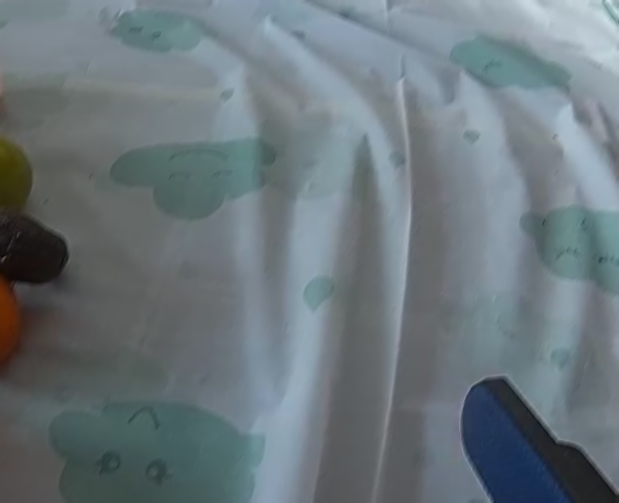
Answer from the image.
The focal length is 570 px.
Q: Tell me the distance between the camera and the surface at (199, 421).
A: Around 16.8 cm
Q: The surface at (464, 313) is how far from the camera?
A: Around 19.6 cm
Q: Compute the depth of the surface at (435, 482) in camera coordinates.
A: Around 15.9 cm
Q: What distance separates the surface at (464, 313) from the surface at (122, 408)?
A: Around 11.9 cm
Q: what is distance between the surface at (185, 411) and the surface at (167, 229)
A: Around 7.5 cm
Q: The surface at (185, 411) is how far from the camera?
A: Around 16.9 cm
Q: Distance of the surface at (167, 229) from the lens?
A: Around 21.3 cm
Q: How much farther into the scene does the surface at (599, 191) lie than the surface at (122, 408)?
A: Around 6.8 cm
